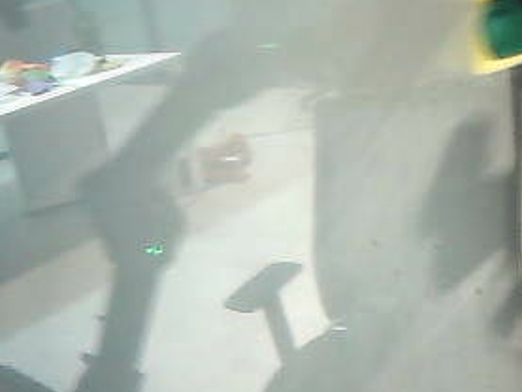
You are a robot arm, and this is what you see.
1. Give me the range from the camera to the point at (509, 261). In inches, please.
32.3 inches
2. Where along the depth axis is the point at (471, 355), counting from the camera? In inches, please.
33.5 inches
3. Distance, the point at (434, 246) to the point at (471, 355)? In inches, please.
4.9 inches
4. Estimate the camera's range to the point at (434, 246). In inches, please.
31.7 inches
5. Depth of the point at (490, 93) from the viewer? In inches, please.
29.9 inches
6. For this image, determine the depth of the point at (505, 95). In inches, please.
30.0 inches
7. Could you estimate how far the point at (498, 242) is from the camera? In inches, please.
32.0 inches
